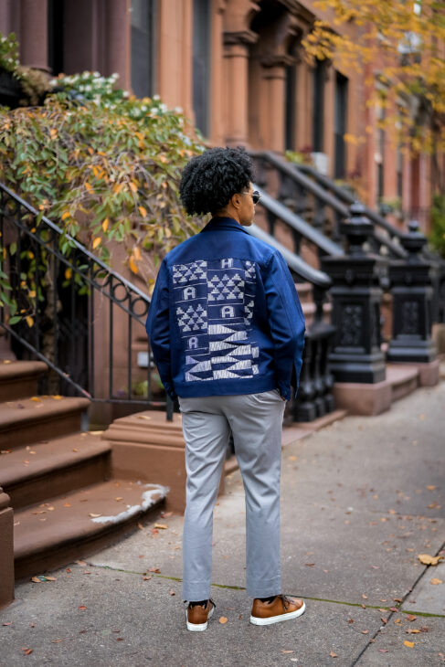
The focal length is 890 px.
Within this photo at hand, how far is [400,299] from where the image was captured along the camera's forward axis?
1184 centimetres

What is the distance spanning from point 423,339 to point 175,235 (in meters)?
5.88

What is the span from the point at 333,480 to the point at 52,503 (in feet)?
7.75

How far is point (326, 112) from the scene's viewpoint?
1781cm

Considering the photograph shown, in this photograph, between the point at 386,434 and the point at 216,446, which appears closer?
the point at 216,446

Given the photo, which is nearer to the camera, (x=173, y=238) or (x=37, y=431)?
(x=37, y=431)

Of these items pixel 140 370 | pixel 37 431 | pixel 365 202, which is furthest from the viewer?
pixel 365 202

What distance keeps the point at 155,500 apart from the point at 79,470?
514mm

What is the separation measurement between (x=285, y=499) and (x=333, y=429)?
258cm

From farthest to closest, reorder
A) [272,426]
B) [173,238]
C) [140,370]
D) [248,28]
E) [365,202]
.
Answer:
[365,202] → [248,28] → [140,370] → [173,238] → [272,426]

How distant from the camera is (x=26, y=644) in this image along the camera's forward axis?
146 inches

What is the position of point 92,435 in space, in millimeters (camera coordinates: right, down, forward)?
(-873, 686, 5992)

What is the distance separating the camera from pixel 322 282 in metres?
8.80

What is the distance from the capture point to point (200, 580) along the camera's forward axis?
12.6 feet

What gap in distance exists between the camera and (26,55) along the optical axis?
786cm

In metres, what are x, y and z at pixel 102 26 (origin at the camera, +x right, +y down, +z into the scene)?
(-1.25, -3.20, 9.30)

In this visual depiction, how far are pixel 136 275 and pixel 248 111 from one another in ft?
26.0

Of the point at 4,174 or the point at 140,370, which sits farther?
the point at 140,370

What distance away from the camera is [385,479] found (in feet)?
22.1

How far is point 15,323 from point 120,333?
204 centimetres

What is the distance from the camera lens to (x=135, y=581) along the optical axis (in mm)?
4473

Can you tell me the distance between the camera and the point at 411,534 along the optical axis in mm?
5363

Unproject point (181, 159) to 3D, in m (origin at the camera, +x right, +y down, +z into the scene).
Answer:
(-0.32, -1.35, 6.89)
